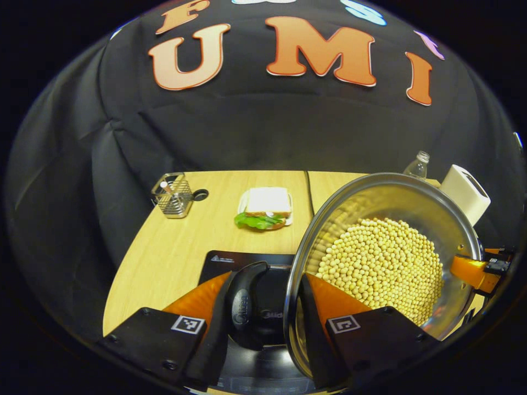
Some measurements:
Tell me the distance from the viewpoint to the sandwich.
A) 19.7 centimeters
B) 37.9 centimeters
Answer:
B) 37.9 centimeters
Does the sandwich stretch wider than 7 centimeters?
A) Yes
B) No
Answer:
A) Yes
